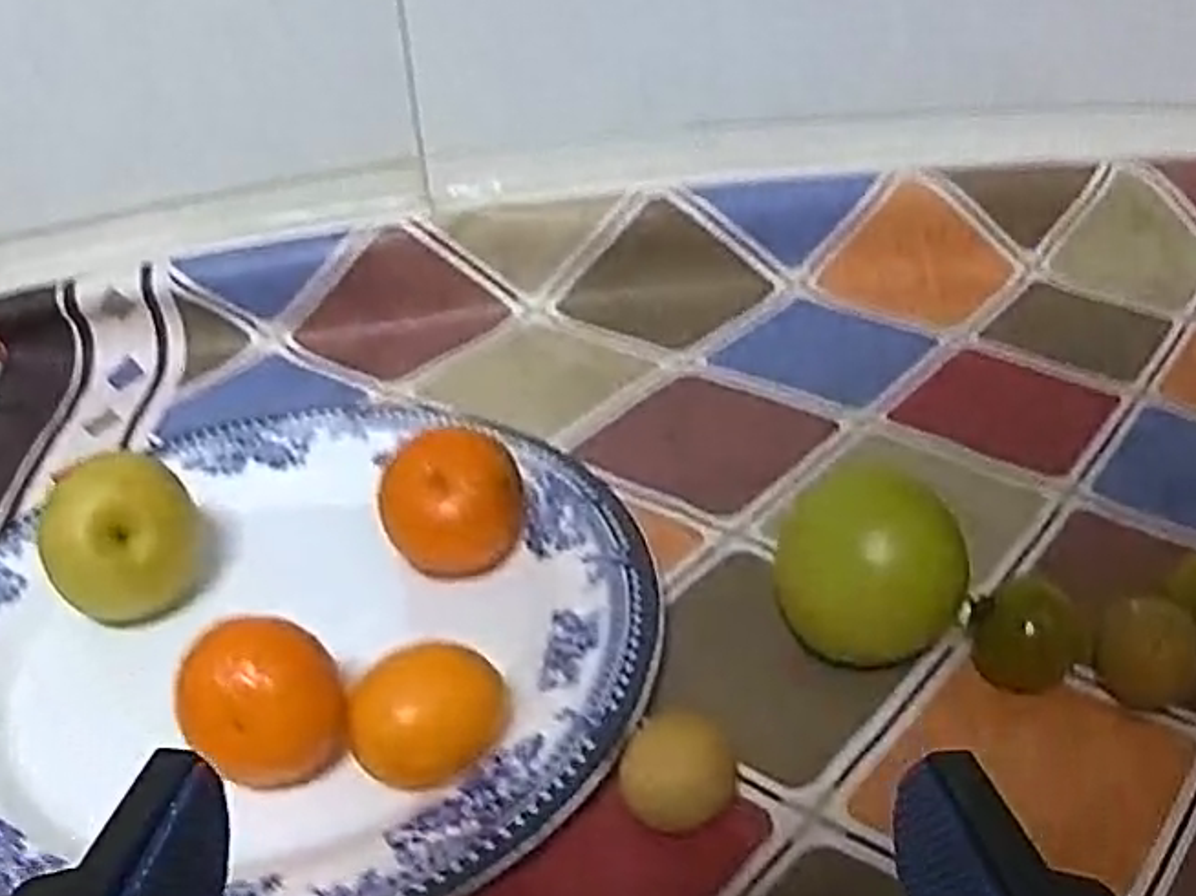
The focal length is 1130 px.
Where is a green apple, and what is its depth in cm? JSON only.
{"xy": [119, 538], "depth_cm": 29.3}
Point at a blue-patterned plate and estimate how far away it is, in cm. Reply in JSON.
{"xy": [19, 719], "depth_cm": 27.7}
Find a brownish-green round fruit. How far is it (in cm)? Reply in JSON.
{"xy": [1145, 653], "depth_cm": 24.3}
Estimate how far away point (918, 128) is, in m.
0.466
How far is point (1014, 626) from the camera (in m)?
0.254
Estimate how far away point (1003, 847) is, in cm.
9.2
